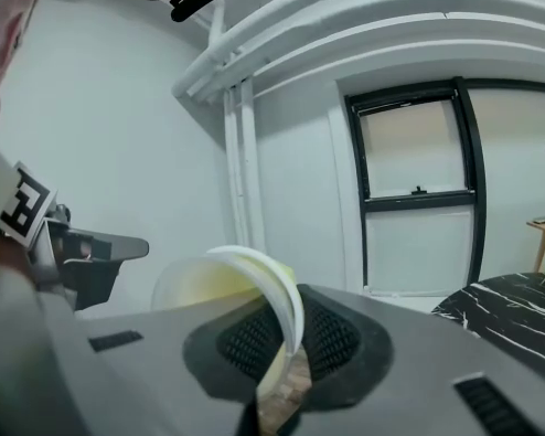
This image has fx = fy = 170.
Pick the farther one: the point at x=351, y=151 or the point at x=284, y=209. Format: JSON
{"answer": "point at x=284, y=209"}
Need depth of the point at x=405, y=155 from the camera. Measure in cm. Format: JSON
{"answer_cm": 96.0}
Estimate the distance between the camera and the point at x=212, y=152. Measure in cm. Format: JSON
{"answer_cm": 143.3}
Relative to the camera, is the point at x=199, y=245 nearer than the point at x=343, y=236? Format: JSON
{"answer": false}
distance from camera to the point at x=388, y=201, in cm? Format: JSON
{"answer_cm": 105.8}
